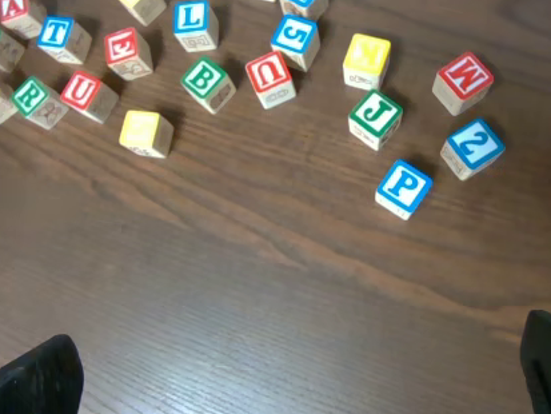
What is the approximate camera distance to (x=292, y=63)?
36.2 centimetres

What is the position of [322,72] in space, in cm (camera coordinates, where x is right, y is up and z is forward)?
(4.0, 11.5, 36.8)

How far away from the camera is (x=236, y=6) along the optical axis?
0.398 m

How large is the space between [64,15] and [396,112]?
13.63 inches

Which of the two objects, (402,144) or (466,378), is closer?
(466,378)

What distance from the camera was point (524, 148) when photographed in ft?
1.062

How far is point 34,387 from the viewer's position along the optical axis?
0.080m

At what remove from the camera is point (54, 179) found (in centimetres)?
40.0

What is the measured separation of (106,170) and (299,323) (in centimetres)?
21.7

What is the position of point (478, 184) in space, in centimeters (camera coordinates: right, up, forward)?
(15.5, 1.7, 32.5)

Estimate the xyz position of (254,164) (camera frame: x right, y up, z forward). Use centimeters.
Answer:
(-1.7, 3.5, 36.4)

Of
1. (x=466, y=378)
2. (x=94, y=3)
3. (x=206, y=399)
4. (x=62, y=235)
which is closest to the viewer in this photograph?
(x=466, y=378)

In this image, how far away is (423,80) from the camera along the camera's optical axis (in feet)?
1.147

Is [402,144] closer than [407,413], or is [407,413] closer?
[407,413]

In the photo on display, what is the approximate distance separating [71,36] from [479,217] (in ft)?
1.256

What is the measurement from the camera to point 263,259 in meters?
0.347

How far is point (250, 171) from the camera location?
1.193 feet

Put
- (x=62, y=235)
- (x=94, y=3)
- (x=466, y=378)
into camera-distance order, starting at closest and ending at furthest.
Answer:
(x=466, y=378)
(x=62, y=235)
(x=94, y=3)

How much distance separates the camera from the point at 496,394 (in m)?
0.295

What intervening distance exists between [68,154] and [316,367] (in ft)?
0.949

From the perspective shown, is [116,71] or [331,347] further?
[116,71]

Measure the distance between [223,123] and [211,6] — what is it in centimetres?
12.0

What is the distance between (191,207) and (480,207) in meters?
0.230
